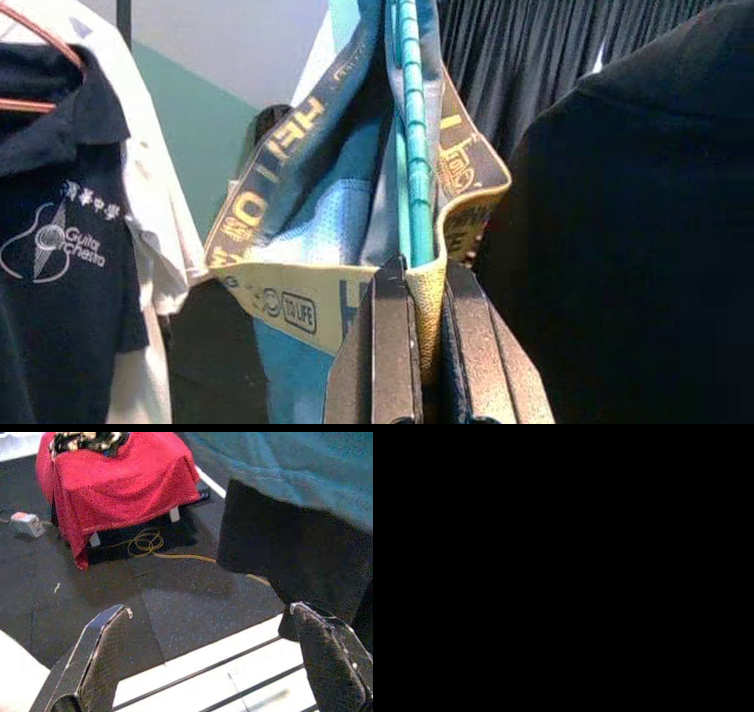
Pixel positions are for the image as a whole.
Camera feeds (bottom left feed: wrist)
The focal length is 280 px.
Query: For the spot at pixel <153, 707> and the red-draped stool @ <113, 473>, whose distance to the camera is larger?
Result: The red-draped stool @ <113, 473>.
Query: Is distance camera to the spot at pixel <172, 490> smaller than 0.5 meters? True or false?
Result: False.
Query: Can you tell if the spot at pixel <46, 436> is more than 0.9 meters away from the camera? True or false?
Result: True.
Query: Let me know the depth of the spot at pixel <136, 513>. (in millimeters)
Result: 1149 millimeters.
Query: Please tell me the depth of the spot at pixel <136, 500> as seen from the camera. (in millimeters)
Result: 1133 millimeters.
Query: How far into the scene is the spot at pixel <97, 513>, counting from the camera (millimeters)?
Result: 1134 millimeters.
